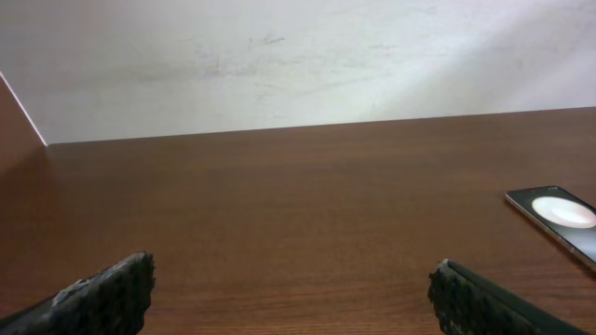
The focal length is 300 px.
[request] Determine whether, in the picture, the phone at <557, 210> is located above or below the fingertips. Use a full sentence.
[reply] In the picture, the phone at <557, 210> is above the fingertips.
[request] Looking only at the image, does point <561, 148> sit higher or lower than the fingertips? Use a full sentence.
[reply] In the image, point <561, 148> appears higher than the fingertips.
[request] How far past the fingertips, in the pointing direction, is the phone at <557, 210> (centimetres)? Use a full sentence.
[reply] Moving straight along its axis, the tool tip reaches the level of the phone at <557, 210> after 21.1 cm.
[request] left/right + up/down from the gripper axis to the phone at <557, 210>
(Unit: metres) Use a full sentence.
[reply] Aligning the claw with the phone at <557, 210> in the tool frame takes 0.291 m right and 0.119 m down.
